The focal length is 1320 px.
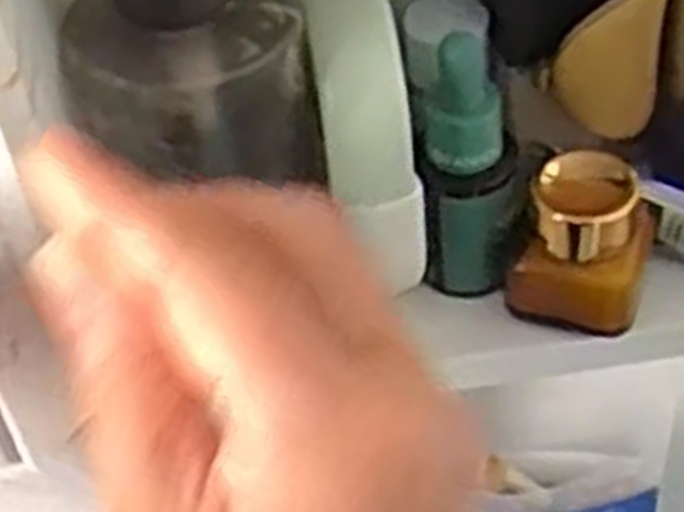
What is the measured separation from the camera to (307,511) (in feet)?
0.72

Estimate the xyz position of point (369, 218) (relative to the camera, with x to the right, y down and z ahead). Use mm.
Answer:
(7, -10, 354)

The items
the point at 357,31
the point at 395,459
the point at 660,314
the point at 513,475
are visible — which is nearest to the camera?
the point at 395,459

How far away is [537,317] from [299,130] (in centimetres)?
9.5

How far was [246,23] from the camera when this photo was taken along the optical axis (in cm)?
32.4

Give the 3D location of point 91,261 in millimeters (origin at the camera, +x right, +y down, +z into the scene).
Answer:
(-46, 1, 243)

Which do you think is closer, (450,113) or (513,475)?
(450,113)

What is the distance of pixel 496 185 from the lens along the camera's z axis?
0.37 meters

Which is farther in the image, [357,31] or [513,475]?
[513,475]

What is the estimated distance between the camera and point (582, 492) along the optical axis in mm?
543

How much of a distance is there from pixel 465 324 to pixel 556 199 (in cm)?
5.1

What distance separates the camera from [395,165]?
34.7 cm

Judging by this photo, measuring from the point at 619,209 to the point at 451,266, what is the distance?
53 mm

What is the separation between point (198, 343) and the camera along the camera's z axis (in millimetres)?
231

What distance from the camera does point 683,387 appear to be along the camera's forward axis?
1.746 ft

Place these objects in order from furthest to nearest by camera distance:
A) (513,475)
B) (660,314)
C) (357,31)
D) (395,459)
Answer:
1. (513,475)
2. (660,314)
3. (357,31)
4. (395,459)

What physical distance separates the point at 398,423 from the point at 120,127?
133 mm

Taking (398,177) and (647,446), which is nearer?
(398,177)

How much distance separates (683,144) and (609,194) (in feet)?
0.23

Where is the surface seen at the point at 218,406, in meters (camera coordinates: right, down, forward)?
(-0.021, 0.026, 0.229)

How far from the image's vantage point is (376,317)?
9.47 inches

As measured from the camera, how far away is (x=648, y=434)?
53.7cm
